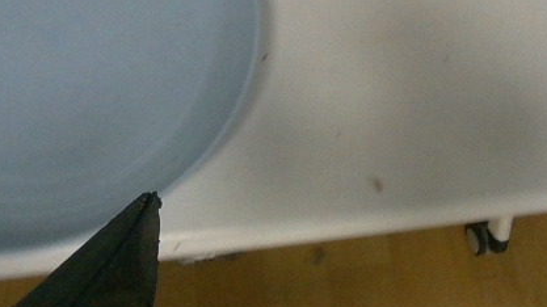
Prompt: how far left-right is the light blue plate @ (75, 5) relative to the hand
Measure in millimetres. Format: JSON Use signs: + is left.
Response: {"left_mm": 137}

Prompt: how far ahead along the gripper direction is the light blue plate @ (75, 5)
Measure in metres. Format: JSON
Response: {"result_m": 0.191}

